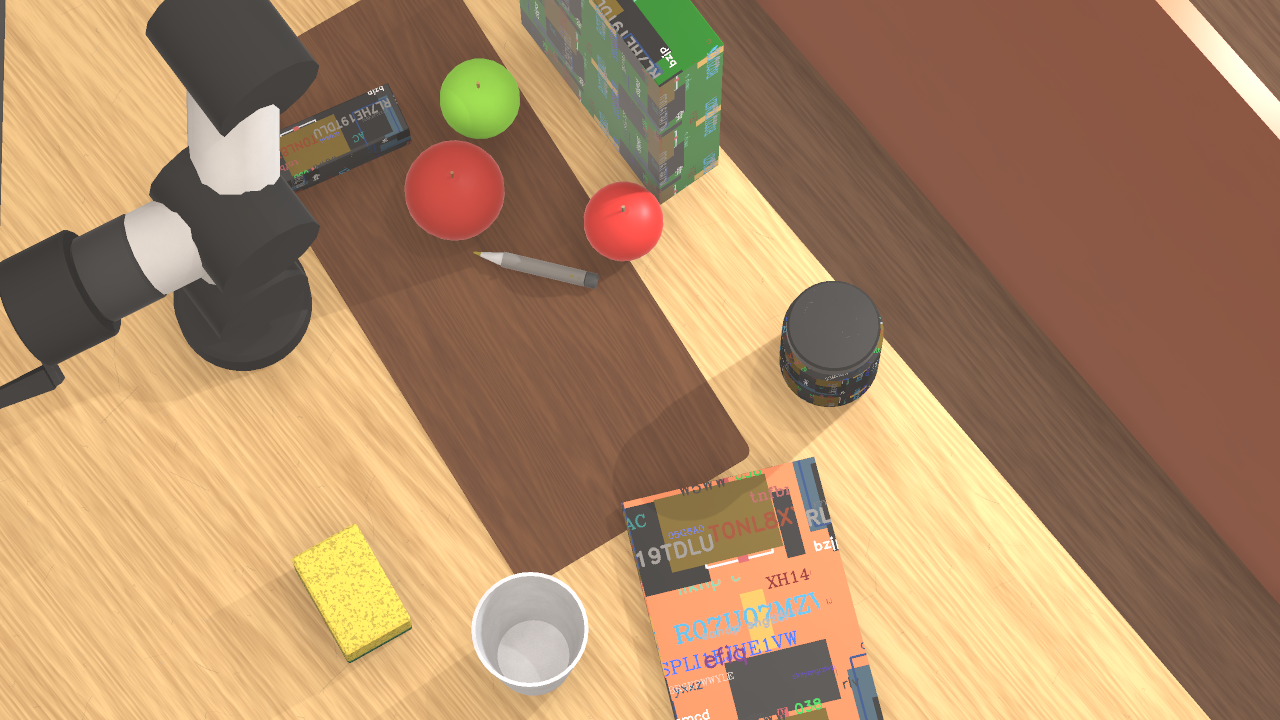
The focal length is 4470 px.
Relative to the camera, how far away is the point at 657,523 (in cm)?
350.5

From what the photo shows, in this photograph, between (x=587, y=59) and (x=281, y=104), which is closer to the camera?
(x=281, y=104)

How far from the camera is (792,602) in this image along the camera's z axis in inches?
137.33

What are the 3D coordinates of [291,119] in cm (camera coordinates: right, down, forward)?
(-28.1, -19.4, 360.5)

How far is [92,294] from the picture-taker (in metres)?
3.097

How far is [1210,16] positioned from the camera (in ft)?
14.775

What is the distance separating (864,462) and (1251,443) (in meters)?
0.648

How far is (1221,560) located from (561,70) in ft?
3.522

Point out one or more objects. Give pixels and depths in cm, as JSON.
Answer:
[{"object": "cup", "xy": [530, 632], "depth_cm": 349.0}, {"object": "jar", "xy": [831, 344], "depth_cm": 344.6}]

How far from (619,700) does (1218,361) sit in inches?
30.35

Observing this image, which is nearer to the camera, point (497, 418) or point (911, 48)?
point (497, 418)

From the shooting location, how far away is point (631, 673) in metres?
3.486

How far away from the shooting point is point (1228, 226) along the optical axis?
3.692 metres

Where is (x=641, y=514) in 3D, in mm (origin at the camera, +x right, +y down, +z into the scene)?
(1, 121, 3507)

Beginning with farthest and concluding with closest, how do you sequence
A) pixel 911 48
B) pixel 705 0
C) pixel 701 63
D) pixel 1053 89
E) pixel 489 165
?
pixel 705 0 > pixel 911 48 > pixel 1053 89 > pixel 489 165 > pixel 701 63

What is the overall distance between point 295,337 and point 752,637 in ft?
1.418

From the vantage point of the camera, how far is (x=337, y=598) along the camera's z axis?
3.467 metres

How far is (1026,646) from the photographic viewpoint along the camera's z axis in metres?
3.490
